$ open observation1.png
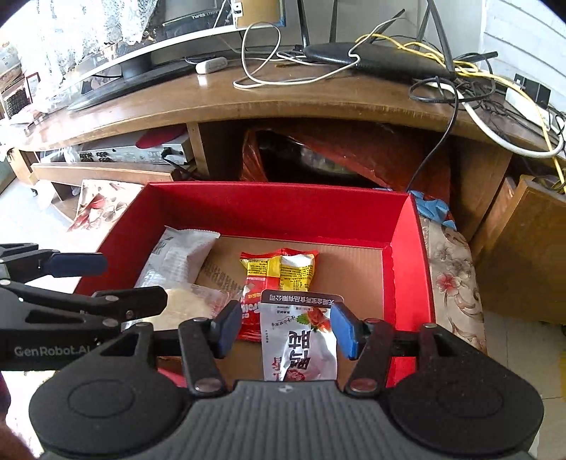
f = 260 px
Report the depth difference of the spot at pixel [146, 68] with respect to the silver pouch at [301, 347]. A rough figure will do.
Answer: The difference in camera distance, the spot at pixel [146, 68] minus the silver pouch at [301, 347], is 13 inches.
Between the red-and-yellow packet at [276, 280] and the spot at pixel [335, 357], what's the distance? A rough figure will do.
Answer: The Euclidean distance from the red-and-yellow packet at [276, 280] to the spot at pixel [335, 357] measures 3 inches.
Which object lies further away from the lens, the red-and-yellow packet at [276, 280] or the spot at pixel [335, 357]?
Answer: Seen from the camera, of the red-and-yellow packet at [276, 280] and the spot at pixel [335, 357] the further one is the red-and-yellow packet at [276, 280].
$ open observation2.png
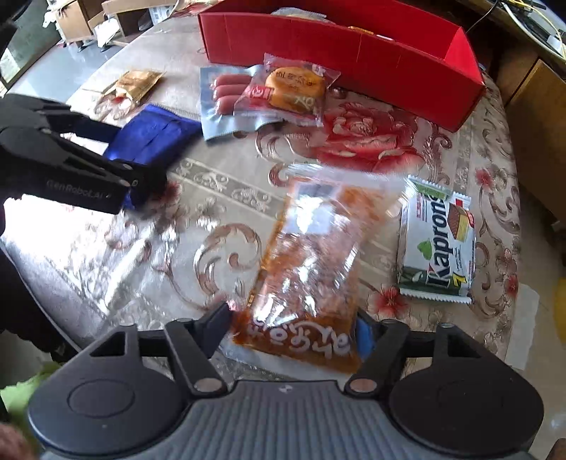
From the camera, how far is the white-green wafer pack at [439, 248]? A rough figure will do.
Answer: Judging by eye, the white-green wafer pack at [439, 248] is 6 inches from the camera.
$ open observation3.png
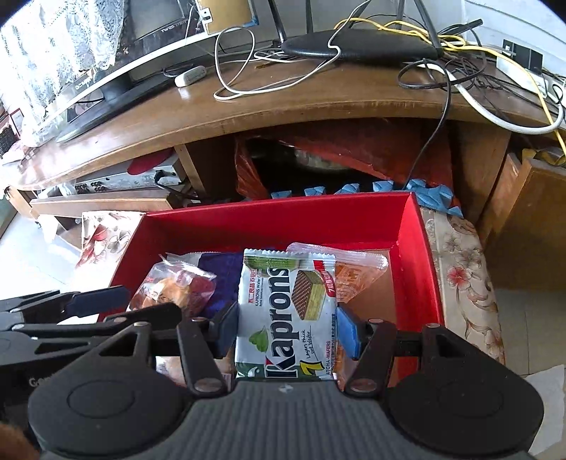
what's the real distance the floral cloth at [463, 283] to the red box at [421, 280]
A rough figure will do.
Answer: The estimated distance from the red box at [421, 280] to the floral cloth at [463, 283] is 3 inches.
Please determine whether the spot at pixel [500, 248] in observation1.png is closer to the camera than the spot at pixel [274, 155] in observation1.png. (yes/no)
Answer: Yes
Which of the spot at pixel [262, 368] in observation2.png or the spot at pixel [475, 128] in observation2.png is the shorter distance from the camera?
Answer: Between the spot at pixel [262, 368] in observation2.png and the spot at pixel [475, 128] in observation2.png, the one more in the foreground is the spot at pixel [262, 368] in observation2.png.
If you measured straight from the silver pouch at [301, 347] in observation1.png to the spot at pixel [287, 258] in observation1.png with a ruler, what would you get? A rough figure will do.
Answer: Measured point to point, the silver pouch at [301, 347] in observation1.png and the spot at pixel [287, 258] in observation1.png are 4 inches apart.
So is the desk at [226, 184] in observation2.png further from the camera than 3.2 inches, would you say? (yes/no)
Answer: Yes
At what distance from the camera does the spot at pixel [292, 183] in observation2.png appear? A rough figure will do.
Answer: The spot at pixel [292, 183] in observation2.png sits 7 inches from the camera.
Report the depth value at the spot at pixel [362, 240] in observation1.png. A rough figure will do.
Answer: The spot at pixel [362, 240] in observation1.png appears at a camera distance of 11 inches.
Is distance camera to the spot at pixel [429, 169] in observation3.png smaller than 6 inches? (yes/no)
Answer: No
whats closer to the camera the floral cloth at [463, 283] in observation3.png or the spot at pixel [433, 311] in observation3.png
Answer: Looking at the floral cloth at [463, 283] in observation3.png and the spot at pixel [433, 311] in observation3.png, the camera sits closer to the spot at pixel [433, 311] in observation3.png.
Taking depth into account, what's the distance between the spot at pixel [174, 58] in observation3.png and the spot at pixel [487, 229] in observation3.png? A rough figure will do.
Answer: A string stretched from the spot at pixel [174, 58] in observation3.png to the spot at pixel [487, 229] in observation3.png would measure 32 inches.
